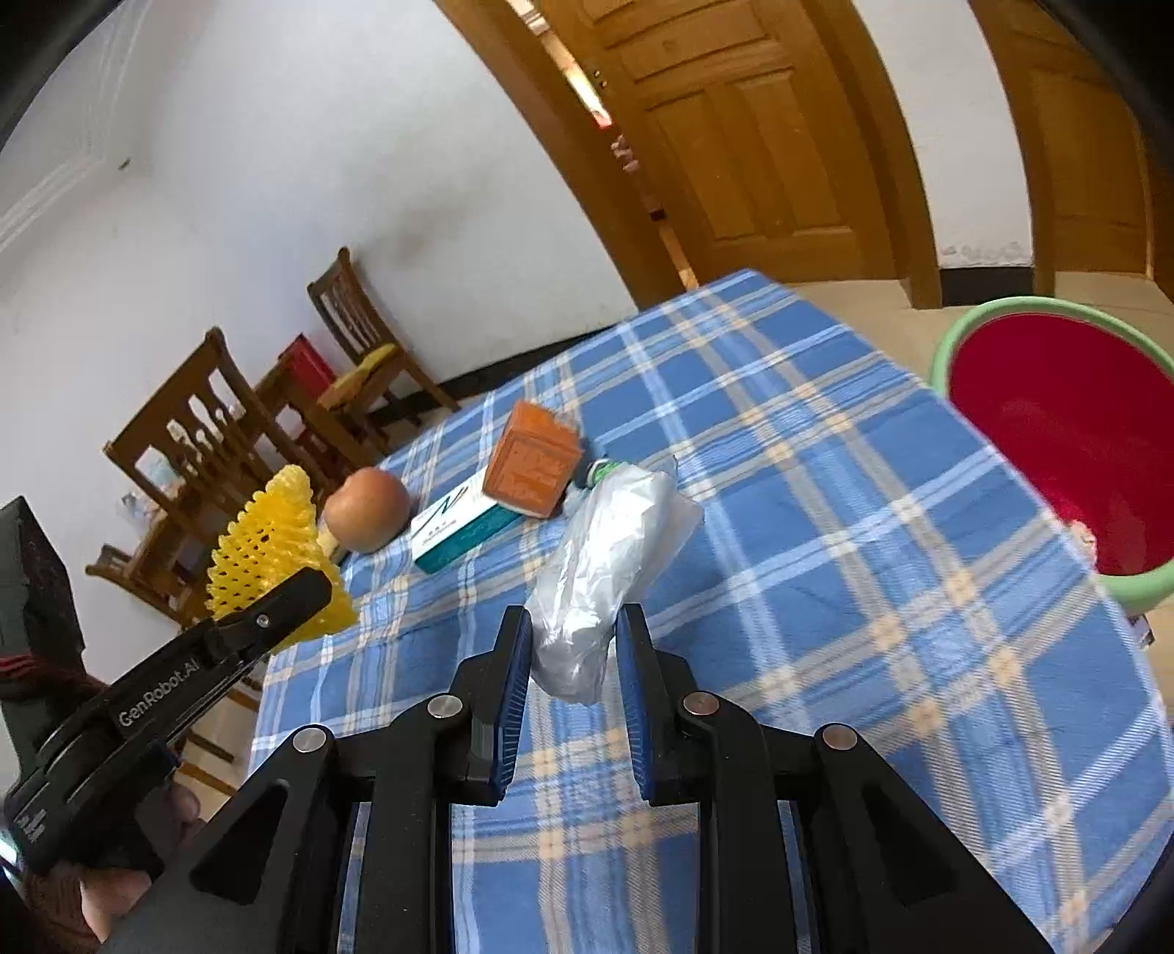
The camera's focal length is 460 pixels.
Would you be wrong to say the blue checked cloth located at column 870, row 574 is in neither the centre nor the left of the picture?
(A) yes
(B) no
B

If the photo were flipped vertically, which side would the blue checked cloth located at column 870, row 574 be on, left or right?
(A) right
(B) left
A

